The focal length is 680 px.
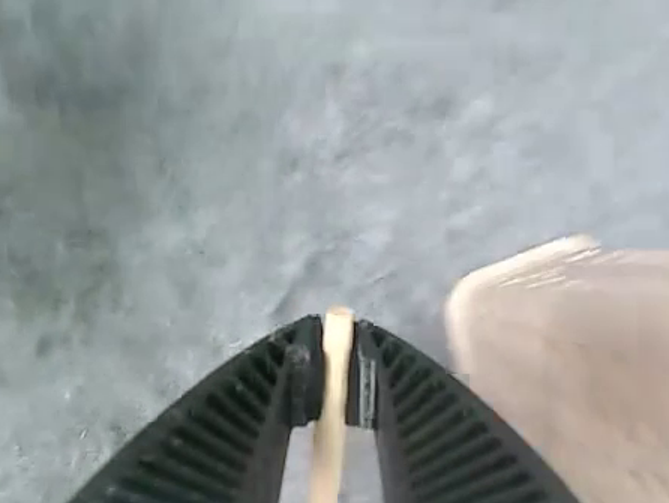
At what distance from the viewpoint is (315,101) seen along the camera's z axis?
0.27m

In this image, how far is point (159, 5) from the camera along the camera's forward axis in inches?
10.14

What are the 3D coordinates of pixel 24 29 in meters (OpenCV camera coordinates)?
(-0.111, -0.080, 0.248)

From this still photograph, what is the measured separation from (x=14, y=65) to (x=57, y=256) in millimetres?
70

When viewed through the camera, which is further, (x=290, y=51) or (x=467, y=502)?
(x=290, y=51)

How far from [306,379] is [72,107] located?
0.18 metres

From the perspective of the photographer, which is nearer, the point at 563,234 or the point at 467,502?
the point at 467,502

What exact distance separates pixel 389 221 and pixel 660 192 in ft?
0.43

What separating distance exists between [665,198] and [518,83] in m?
0.09

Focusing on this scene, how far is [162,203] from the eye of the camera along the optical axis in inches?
10.19

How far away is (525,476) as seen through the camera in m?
0.09

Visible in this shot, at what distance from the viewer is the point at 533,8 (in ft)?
0.96

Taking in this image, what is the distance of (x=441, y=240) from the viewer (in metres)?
0.28

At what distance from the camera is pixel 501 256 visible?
0.947 ft

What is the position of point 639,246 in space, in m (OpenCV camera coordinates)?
(0.139, -0.002, 0.305)

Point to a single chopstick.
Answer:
(327, 502)

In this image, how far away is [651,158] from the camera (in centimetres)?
30.6

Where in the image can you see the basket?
(615, 380)
